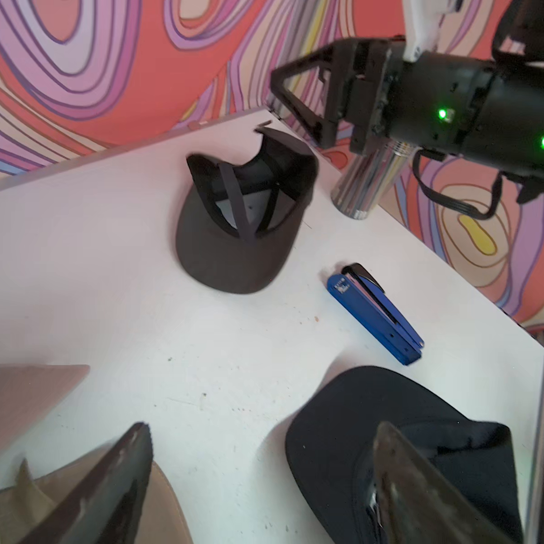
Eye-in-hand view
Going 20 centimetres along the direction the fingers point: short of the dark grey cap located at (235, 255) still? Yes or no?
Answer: yes
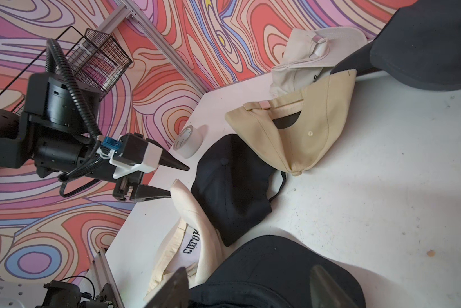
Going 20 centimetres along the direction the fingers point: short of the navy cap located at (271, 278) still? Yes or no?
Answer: no
